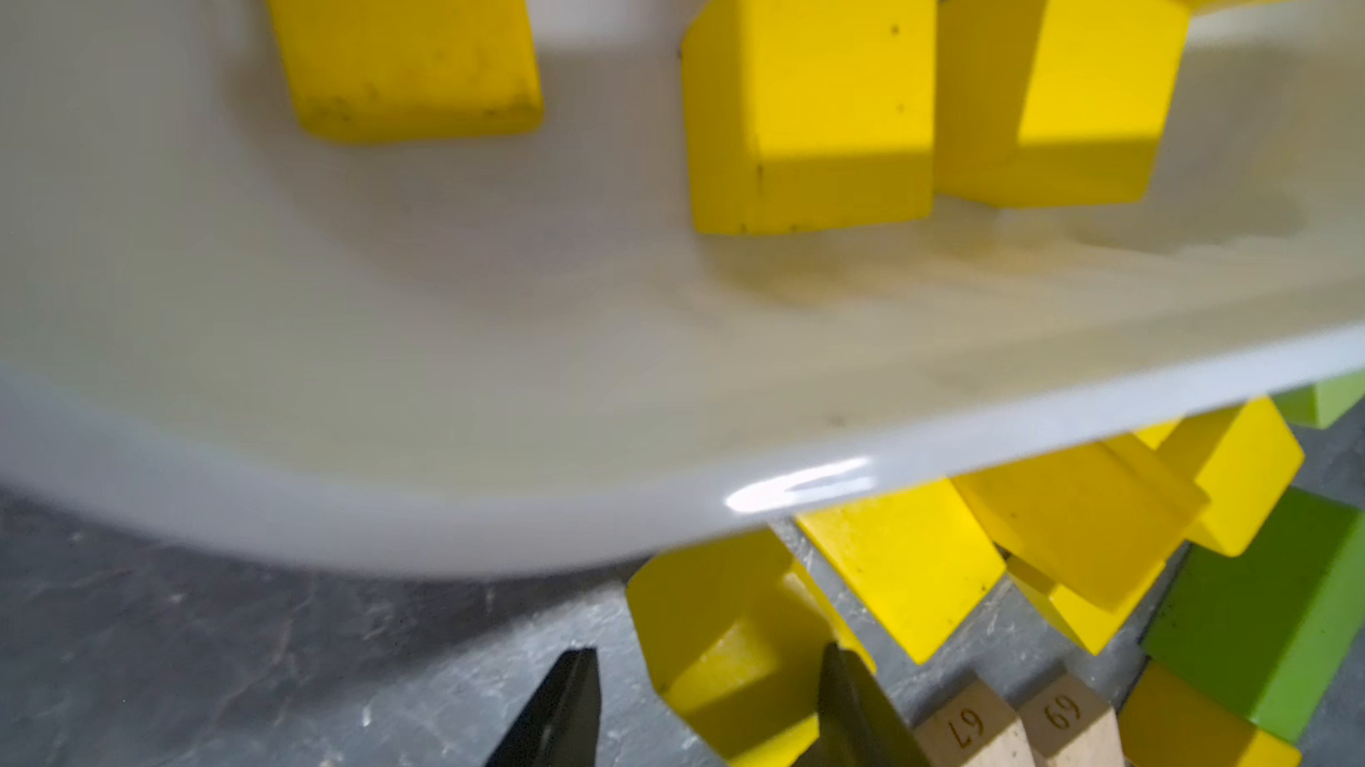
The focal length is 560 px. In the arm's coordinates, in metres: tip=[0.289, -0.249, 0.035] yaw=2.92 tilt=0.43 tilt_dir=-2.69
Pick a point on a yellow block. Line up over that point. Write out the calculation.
Yellow block: pixel (724, 619)
Where the gripper would land: (701, 684)
Gap right in the picture: about 0.001 m
Gap up in the picture: about 0.017 m
Picture right, in the arm's axes = (cos(yaw), sin(yaw)) = (cos(2.92), sin(2.92)) = (-0.976, 0.220)
Picture up, in the arm's axes = (-sin(yaw), cos(yaw)) = (-0.220, -0.976)
Move = gap right * picture right + gap up * picture up = 0.001 * (-0.976, 0.220) + 0.017 * (-0.220, -0.976) = (-0.005, -0.016) m
Target = tip + move = (0.289, -0.249) + (-0.005, -0.016) = (0.284, -0.265) m
Distance to move = sqrt((-0.005)^2 + (-0.016)^2) = 0.017 m
Lined up to begin with (within 0.02 m)? 0.017 < 0.02, so yes
